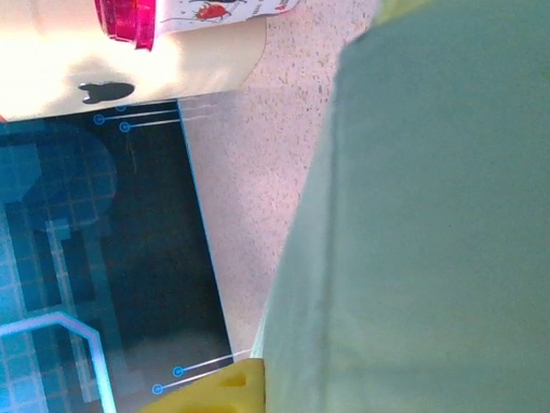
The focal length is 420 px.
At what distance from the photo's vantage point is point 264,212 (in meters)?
0.397

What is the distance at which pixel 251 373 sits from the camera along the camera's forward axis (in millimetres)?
81

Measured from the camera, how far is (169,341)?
2.328ft

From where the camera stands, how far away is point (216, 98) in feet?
1.568

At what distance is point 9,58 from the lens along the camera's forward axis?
25.6 cm

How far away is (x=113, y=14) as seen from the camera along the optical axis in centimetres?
22.1

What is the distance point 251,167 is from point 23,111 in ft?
0.642

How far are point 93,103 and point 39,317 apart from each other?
45.9 centimetres

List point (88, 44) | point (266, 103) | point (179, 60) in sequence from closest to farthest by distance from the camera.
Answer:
point (88, 44)
point (179, 60)
point (266, 103)

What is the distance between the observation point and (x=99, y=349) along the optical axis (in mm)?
671

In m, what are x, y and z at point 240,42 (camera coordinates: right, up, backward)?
(-0.026, 0.121, -0.316)

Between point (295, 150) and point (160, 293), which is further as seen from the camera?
point (160, 293)

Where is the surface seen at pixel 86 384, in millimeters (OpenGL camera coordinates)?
(-303, -286, -658)

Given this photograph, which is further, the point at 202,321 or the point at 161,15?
the point at 202,321

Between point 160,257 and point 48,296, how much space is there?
0.609ft

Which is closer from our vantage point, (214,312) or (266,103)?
(266,103)

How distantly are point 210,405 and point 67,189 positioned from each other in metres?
0.702

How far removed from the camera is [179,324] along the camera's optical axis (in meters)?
0.719

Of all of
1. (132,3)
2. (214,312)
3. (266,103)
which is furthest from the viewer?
(214,312)

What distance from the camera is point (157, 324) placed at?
70.6 cm

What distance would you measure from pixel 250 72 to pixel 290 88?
79mm

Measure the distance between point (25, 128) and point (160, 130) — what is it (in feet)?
0.706

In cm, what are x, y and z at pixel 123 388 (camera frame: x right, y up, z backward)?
(-25.0, -30.0, -67.5)
